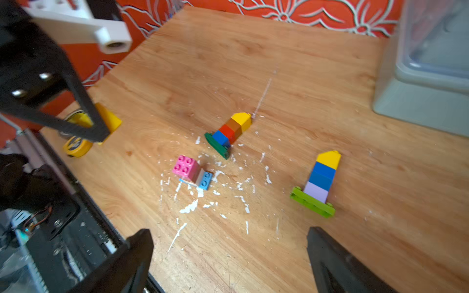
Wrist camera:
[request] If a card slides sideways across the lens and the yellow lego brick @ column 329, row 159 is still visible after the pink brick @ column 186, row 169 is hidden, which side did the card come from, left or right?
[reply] left
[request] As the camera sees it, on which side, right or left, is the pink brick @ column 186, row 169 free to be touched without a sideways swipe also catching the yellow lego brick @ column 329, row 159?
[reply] left
